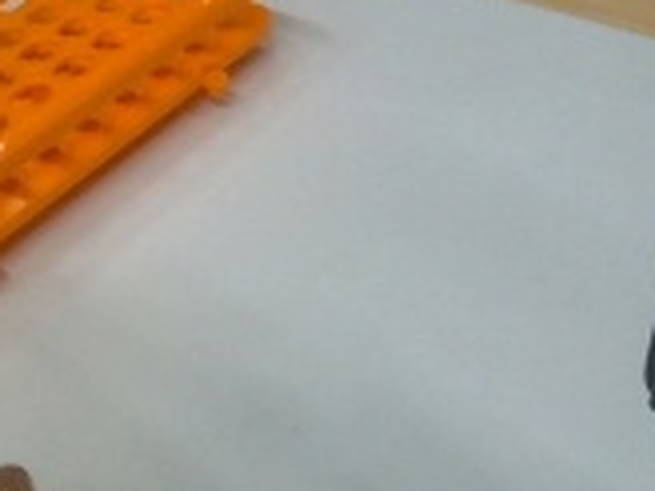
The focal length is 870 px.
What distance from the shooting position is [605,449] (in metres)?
0.266

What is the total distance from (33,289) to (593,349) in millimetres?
189

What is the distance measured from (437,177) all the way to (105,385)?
148 mm

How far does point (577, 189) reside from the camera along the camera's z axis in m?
0.338

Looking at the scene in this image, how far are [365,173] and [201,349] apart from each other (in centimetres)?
10.2

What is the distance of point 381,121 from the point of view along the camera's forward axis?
371mm

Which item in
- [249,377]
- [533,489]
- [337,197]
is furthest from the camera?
[337,197]

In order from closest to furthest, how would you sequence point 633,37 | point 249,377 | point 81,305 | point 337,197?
point 249,377 < point 81,305 < point 337,197 < point 633,37

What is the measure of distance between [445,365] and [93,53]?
177 millimetres

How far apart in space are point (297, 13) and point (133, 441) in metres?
0.245

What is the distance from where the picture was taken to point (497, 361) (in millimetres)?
287

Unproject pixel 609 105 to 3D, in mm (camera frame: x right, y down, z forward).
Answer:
(109, -56, 371)

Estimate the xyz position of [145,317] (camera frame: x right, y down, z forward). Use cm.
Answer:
(-6.4, 2.5, 30.2)

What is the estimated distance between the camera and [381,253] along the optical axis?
1.047 feet

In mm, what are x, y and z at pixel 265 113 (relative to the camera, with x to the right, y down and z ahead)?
(-27, -57, 378)

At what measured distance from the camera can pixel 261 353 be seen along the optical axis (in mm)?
291

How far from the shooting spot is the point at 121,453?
26.5cm

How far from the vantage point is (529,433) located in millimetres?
270

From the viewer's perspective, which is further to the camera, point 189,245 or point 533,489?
point 189,245

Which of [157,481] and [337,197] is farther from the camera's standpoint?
[337,197]

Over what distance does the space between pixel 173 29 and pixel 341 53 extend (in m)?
0.091

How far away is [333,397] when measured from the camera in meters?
0.278

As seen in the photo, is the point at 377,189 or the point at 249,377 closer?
the point at 249,377
